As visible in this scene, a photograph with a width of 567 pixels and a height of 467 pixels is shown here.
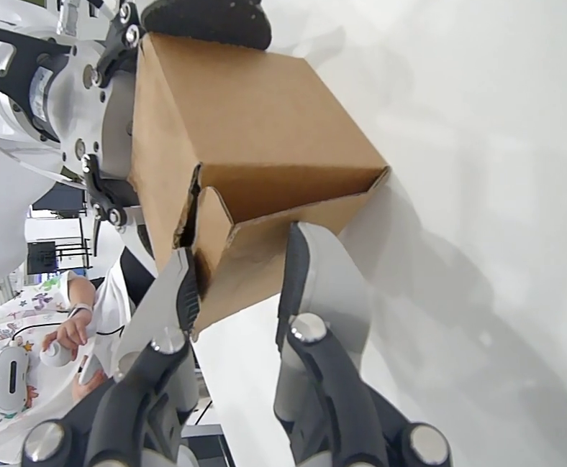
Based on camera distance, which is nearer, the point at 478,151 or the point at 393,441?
the point at 393,441

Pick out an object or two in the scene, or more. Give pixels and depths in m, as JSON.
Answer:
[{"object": "carton", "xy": [249, 123], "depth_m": 0.121}]

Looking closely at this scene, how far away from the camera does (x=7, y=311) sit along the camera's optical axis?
0.85 meters

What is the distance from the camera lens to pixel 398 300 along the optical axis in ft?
0.46

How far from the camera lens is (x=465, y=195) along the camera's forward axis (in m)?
0.11

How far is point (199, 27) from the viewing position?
13.6 centimetres

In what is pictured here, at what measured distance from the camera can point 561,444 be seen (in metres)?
0.09

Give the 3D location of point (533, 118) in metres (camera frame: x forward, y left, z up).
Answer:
(0.095, -0.068, 0.032)

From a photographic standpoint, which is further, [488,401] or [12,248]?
[12,248]

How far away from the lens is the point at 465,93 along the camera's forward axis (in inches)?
4.34

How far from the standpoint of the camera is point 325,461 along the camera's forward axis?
0.204 feet

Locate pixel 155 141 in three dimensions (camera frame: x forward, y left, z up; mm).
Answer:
(135, 52, 38)

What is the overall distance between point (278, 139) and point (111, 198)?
0.11 metres

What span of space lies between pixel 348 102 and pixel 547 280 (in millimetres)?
102

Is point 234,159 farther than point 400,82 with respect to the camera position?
No

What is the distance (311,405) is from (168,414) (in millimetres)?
33

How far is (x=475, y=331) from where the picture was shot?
0.11 m

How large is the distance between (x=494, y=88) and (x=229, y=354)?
0.28m
